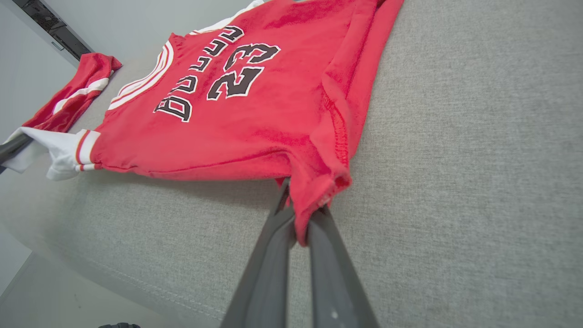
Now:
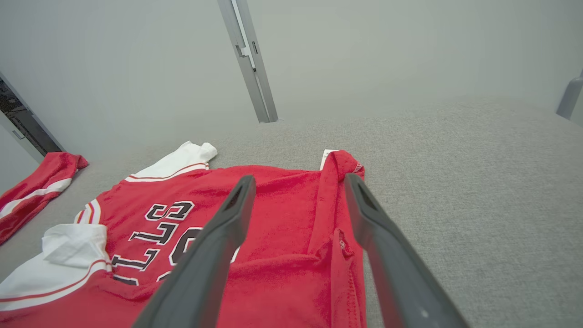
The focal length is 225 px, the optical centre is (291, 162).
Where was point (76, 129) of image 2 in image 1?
[109, 38]
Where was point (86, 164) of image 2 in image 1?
[120, 65]
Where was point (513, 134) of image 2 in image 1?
out of view
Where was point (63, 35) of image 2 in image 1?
out of view
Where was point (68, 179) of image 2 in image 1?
[105, 79]
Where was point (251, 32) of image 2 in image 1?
out of view
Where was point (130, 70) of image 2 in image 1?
out of view
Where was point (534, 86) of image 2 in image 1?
out of view
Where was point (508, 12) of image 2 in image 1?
out of view
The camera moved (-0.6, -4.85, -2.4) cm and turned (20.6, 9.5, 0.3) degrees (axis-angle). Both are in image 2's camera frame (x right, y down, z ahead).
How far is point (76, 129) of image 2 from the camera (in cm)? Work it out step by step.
Match in image 1: (109, 38)
Lens distortion: too large to triangulate
Depth by eye ≈ 95.3 cm
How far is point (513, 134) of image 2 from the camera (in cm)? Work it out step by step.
Match in image 1: out of view, so can't triangulate
Depth by eye ≈ 28.7 cm
